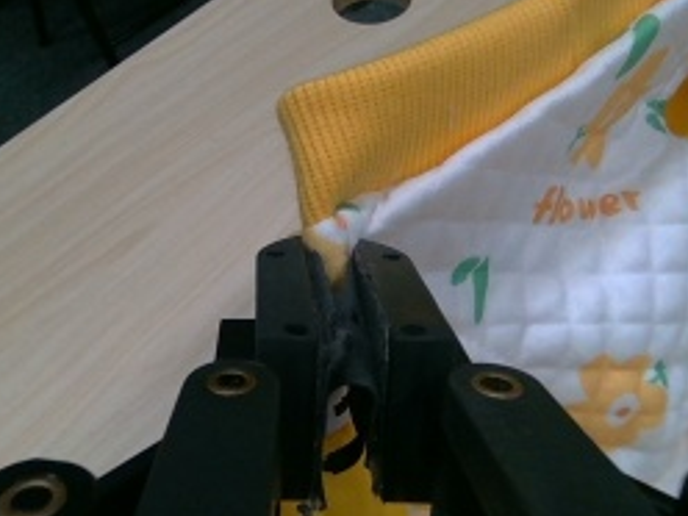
The distance from the camera to the cloth at x=581, y=245 is 14.2 cm.
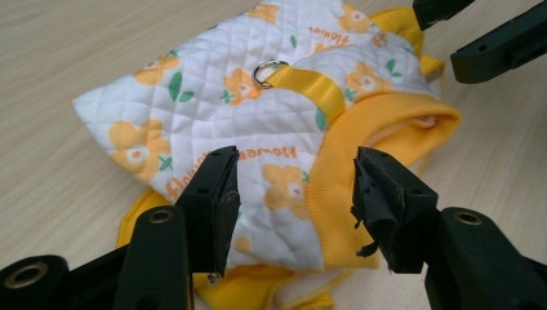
The distance from the camera to the yellow strap at x=307, y=87 is 14.9 cm.
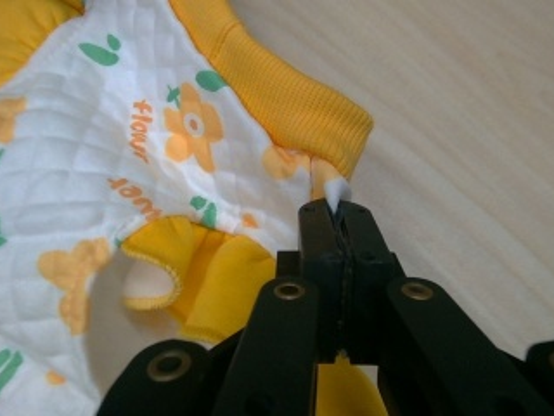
The distance from the camera to point x=267, y=118 is 10.4 cm.
